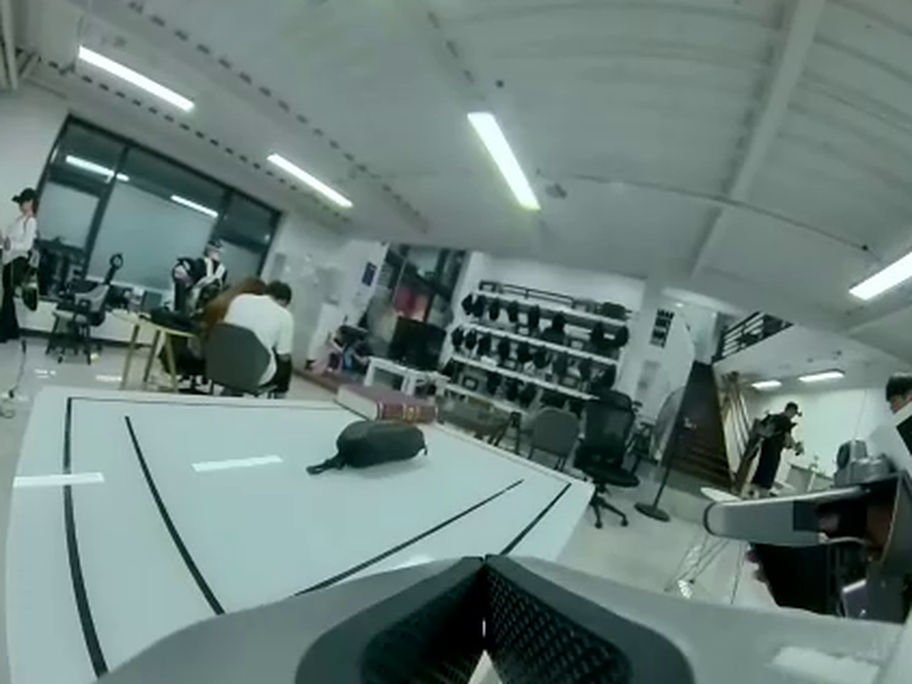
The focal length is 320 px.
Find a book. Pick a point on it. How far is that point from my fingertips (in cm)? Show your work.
Where the fingertips would meet: at (508, 540), depth ≈ 11.0 cm
Book: at (374, 402), depth ≈ 68.5 cm
Ahead = object depth - fingertip depth = 68.5 - 11.0 = 57.5 cm
Right of the fingertips ≈ -25.1 cm
Down from the fingertips ≈ -2.9 cm
Straight-line distance = √(ahead² + right² + down²) = √(57.5² + (-25.1)² + (-2.9)²) = 62.8 cm
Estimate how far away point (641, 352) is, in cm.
363.6
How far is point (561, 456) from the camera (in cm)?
294.2
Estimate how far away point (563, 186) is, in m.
2.811
